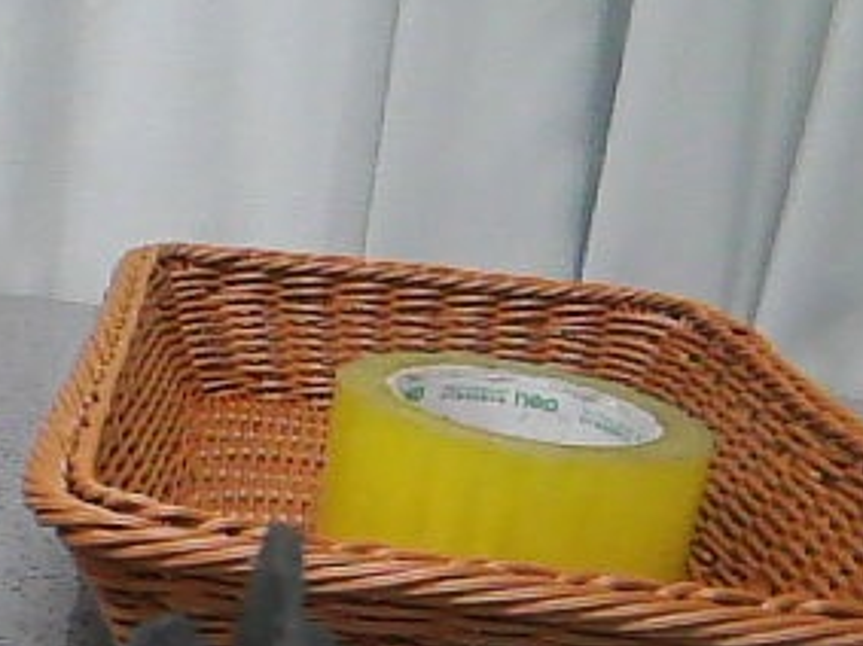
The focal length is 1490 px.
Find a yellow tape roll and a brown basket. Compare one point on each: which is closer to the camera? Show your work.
Yellow tape roll: at (458, 455), depth ≈ 39.9 cm
Brown basket: at (858, 626), depth ≈ 30.1 cm
Depths: 30.1 < 39.9
Answer: brown basket
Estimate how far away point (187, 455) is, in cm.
51.9
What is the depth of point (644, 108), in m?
0.753
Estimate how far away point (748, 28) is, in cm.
74.6
